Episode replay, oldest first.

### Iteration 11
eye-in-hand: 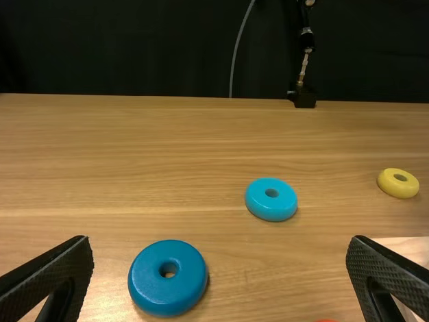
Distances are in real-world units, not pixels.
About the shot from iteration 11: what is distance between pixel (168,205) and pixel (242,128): 0.23 meters
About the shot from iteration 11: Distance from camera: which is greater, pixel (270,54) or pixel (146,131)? Pixel (270,54)

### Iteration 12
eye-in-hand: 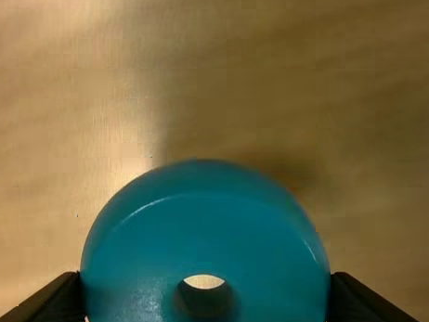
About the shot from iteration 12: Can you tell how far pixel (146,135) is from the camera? 0.13 meters
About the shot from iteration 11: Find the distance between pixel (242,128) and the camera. 0.49 meters

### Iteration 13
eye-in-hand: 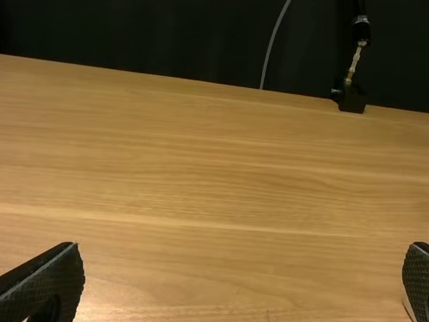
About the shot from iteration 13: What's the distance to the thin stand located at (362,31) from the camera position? 0.56 meters
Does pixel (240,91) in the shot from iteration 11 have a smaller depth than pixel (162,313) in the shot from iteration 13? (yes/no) No
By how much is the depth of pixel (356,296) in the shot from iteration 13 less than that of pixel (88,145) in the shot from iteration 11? 0.14 meters
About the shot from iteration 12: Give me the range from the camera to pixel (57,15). 0.12 meters
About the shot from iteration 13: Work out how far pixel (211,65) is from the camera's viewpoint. 0.68 meters
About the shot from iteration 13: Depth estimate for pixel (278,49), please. 0.65 meters
